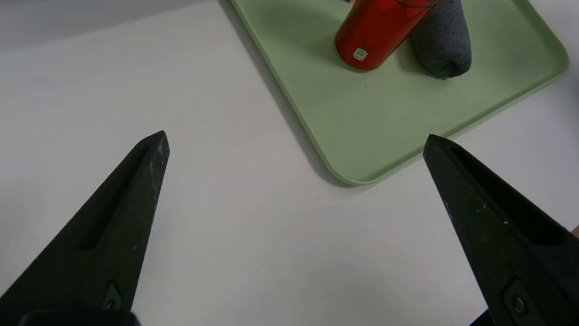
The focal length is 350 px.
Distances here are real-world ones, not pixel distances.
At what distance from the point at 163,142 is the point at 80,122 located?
0.182m

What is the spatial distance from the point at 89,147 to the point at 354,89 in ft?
0.784

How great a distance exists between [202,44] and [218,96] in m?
0.054

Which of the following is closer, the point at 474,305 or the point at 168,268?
the point at 168,268

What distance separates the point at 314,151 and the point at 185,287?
151mm

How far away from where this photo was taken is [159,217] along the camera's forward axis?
9.83 inches

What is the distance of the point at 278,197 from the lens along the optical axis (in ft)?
0.927

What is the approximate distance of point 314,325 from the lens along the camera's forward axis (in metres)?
0.258

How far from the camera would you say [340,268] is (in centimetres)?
27.9

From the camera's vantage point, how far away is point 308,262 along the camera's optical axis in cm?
27.3

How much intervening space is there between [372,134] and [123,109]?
0.720ft

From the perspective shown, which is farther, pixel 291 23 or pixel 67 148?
pixel 291 23

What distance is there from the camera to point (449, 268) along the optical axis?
0.308 m

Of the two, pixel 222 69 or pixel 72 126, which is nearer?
pixel 72 126

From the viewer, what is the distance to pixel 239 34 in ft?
1.061

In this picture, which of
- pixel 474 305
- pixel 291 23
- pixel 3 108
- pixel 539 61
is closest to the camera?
pixel 3 108

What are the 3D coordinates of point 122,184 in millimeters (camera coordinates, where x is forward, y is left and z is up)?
(91, 45, -6)

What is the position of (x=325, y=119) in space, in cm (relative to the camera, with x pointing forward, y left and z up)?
(31.7, -3.2, 4.0)

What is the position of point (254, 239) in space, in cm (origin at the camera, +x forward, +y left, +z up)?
(26.6, 2.7, -5.8)

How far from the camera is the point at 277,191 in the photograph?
284 mm

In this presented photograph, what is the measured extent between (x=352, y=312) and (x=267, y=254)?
8.0cm

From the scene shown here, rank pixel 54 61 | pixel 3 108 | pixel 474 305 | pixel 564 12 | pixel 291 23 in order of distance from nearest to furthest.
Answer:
pixel 3 108 < pixel 54 61 < pixel 474 305 < pixel 291 23 < pixel 564 12

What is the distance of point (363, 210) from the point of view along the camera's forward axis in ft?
0.990
